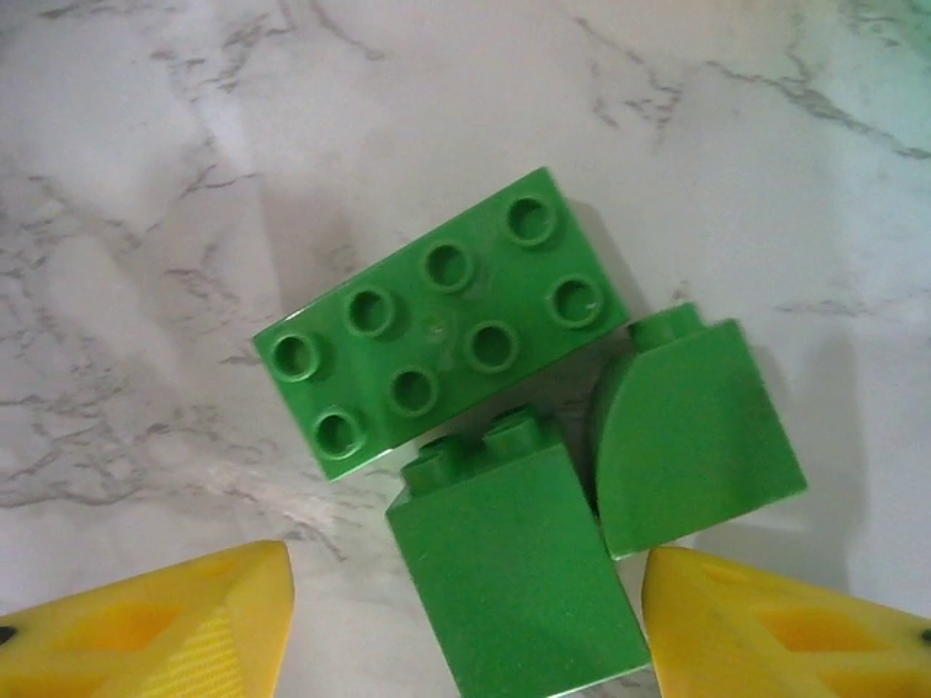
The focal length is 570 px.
- Assuming x increases rightward, does the curved-top green plastic brick located at (693, 436) have a smaller x-coordinate than the image's centre pixel?
- no
- If the robot kept only the left half of the image, would the curved-top green plastic brick located at (693, 436) still be visible?
- no
- With y pointing up, when moving the mouse from the curved-top green plastic brick located at (693, 436) to the square green plastic brick located at (515, 575), is the vertical offset positive or negative?
- negative
